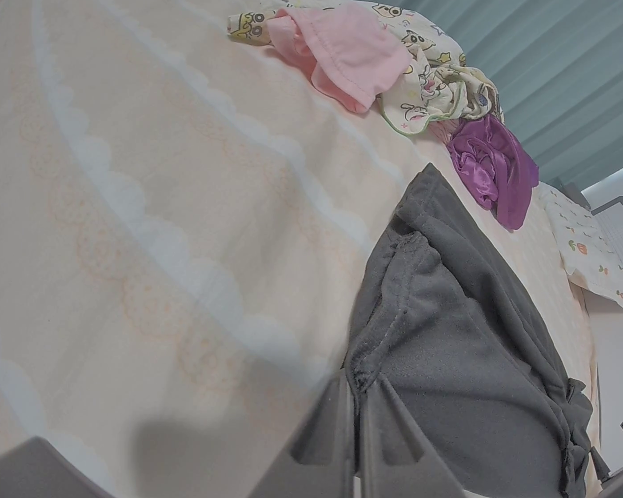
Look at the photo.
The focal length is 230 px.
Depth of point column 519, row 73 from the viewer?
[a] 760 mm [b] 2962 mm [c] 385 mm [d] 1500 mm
[a]
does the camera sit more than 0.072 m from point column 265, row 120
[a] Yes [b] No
[a]
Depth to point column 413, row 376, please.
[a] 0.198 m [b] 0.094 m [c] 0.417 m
[b]
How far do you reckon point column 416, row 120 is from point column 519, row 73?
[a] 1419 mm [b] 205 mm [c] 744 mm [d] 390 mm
[a]
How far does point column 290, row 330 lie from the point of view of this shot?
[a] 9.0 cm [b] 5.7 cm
[a]
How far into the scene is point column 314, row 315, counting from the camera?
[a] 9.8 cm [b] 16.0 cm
[a]
